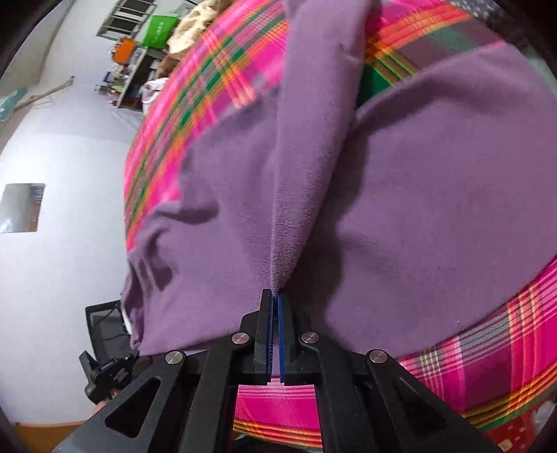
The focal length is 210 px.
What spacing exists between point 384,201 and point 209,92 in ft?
0.77

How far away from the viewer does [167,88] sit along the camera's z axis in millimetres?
309

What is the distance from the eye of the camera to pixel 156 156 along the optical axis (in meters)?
0.30

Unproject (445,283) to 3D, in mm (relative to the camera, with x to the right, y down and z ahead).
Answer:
(79, 20, 76)

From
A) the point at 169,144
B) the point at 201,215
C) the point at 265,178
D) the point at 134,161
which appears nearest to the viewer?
the point at 265,178

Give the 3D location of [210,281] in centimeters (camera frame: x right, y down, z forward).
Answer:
(-5.9, 3.7, 18.1)

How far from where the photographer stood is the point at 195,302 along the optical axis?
0.19m

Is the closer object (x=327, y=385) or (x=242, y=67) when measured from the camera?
(x=327, y=385)

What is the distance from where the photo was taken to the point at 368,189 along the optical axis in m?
0.10

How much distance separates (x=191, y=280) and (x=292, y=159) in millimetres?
155

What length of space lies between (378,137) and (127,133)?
222.7 centimetres

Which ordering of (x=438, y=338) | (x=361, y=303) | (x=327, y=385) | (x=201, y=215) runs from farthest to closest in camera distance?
(x=201, y=215)
(x=361, y=303)
(x=438, y=338)
(x=327, y=385)

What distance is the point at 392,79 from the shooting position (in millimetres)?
86

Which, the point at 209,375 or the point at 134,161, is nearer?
the point at 209,375

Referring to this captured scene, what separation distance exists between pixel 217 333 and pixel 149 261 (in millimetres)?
154

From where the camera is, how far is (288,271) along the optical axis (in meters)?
0.12

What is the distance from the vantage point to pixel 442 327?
0.07m

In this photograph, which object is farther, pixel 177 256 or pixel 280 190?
pixel 177 256

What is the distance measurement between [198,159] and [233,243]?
102mm

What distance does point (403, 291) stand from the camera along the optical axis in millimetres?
90

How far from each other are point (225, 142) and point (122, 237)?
1312 mm

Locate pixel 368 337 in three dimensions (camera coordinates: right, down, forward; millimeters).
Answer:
(49, 53, 100)

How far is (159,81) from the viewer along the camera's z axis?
27.38 inches
